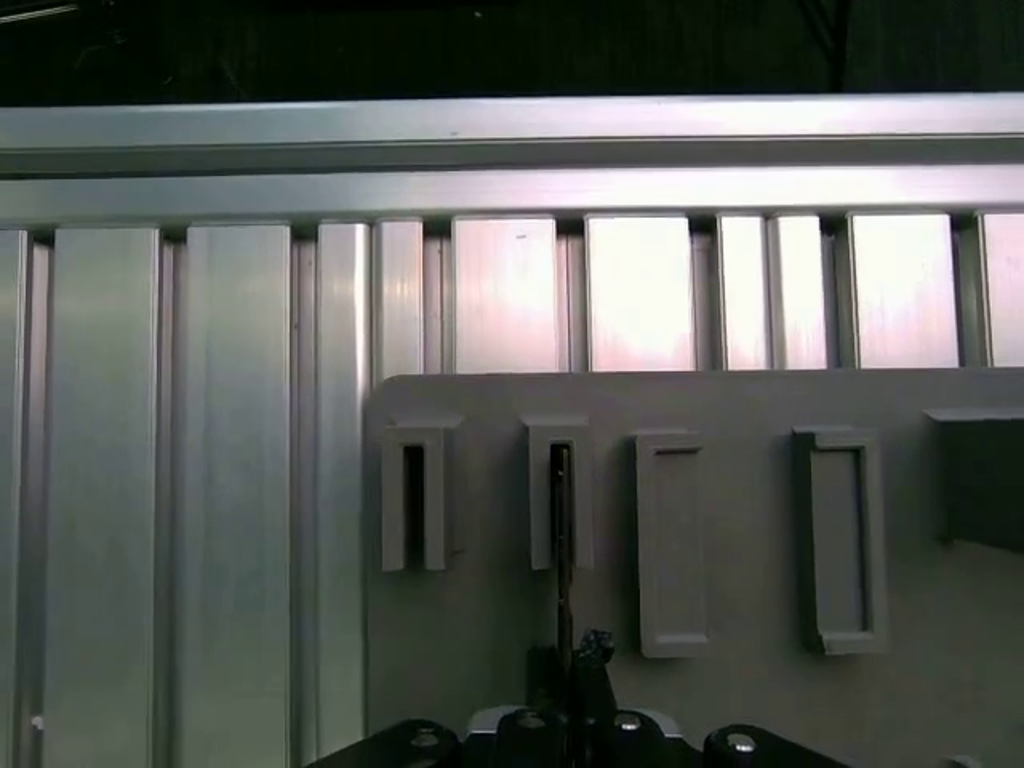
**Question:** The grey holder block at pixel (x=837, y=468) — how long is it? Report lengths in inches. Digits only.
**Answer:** 2.3

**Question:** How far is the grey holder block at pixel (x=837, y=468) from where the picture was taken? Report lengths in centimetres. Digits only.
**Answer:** 17.1

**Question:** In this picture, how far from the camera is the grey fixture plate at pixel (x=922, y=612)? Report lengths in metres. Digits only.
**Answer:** 0.177

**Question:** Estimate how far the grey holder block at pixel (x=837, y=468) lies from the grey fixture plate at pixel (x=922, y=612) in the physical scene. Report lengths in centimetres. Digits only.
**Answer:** 5.1

